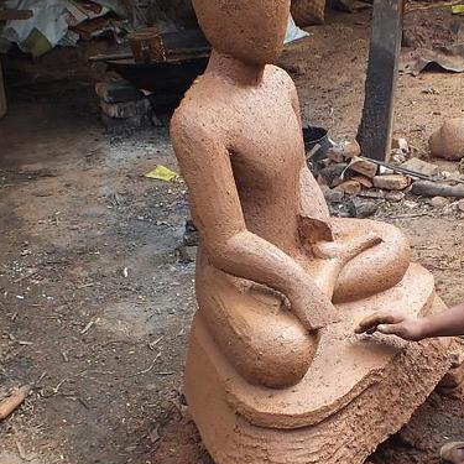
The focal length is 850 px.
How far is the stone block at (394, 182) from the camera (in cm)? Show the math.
Edges: (372, 182), (411, 182)
Physical span: about 24.4 cm
Span in the image = 411 - 372 = 39 px
Depth = focal length * physical span / span in the image = 850 * 24.4 / 39 = 531.8 cm
